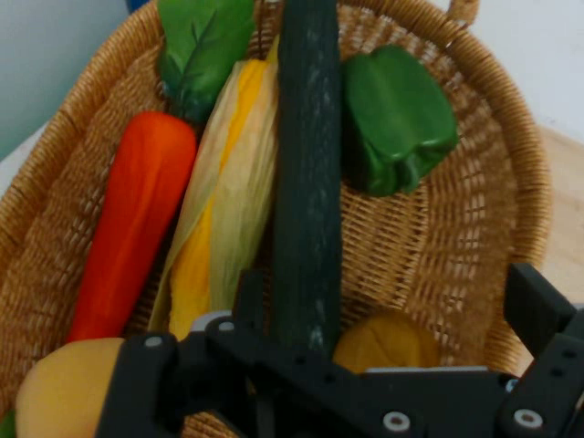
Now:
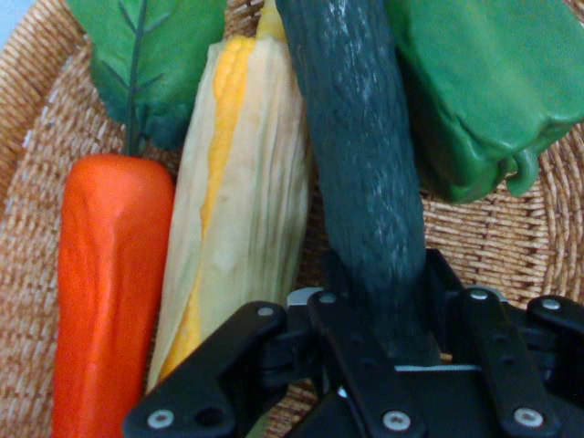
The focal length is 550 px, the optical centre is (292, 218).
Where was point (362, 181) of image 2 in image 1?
[327, 145]
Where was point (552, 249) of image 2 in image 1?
[430, 233]
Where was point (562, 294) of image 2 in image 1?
[433, 260]
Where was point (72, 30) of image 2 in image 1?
[156, 32]
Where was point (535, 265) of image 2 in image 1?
[418, 241]
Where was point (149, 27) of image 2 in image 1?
[205, 42]
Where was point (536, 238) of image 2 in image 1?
[421, 225]
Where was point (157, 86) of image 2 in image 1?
[198, 79]
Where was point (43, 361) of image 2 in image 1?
[75, 248]
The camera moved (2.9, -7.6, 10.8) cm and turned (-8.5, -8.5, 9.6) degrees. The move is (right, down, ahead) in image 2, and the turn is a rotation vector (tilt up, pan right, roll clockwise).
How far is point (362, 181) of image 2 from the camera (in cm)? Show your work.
Match in image 1: (327, 145)
Lens distortion: small
With the camera's turn undone = (327, 145) rotated by (8.5, 8.5, -9.6) degrees = (392, 45)
Disparity in y = 45 − 181 = -136 px
Pixels from centre = 45 − 218 = -173 px
Depth = (focal length × move down − pixels from centre × move ahead) / disparity = (550 × (-7.6) − (-173) × 10.8) / (-136) = (-4180 − (-1868.4)) / (-136) = -2311.6 / (-136) = 17.0 cm
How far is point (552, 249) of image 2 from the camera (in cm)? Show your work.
Match in image 1: (430, 233)
Lens distortion: small
With the camera's turn undone = (430, 233) rotated by (8.5, 8.5, -9.6) degrees = (516, 118)
Disparity in y = 118 − 249 = -131 px
Pixels from centre = 118 − 218 = -100 px
Depth = (focal length × move down − pixels from centre × move ahead) / disparity = (550 × (-7.6) − (-100) × 10.8) / (-131) = (-4180 − (-1080)) / (-131) = -3100 / (-131) = 23.7 cm
